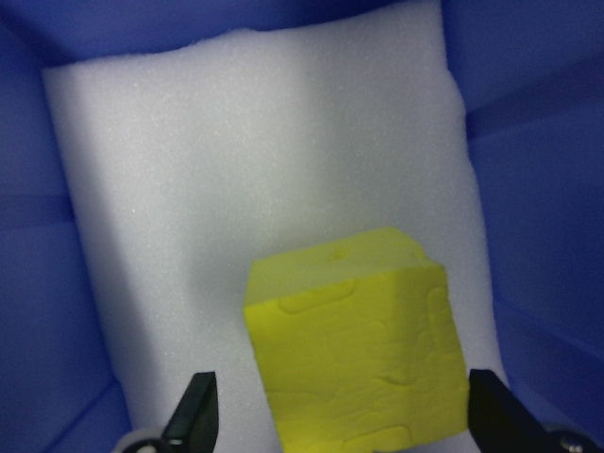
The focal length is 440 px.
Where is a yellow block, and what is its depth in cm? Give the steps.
Position in the image: (353, 348)
Opposite edges: (259, 371), (454, 323)
Size in pixels = √((454 - 259)² + (371 - 323)²) = 201 px
Physical size ≈ 6.0 cm
Depth = focal length · physical size / size in pixels = 440 · 6.0 / 201 = 13.1 cm
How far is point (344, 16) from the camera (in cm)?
18.2
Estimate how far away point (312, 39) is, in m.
0.182
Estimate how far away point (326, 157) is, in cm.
18.5
